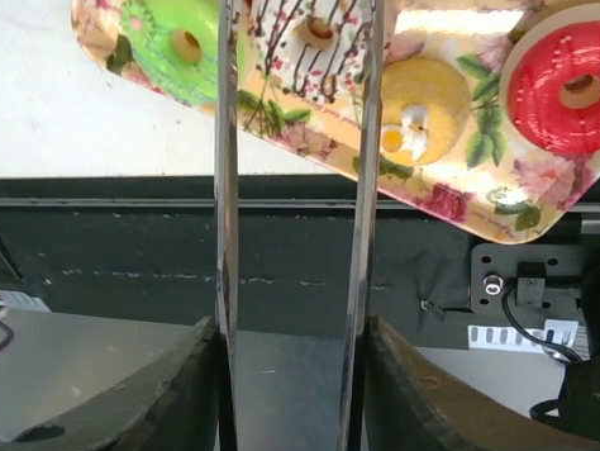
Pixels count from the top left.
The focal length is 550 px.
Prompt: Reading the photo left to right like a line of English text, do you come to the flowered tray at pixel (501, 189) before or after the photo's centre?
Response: After

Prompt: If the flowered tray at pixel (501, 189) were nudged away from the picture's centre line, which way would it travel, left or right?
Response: Right

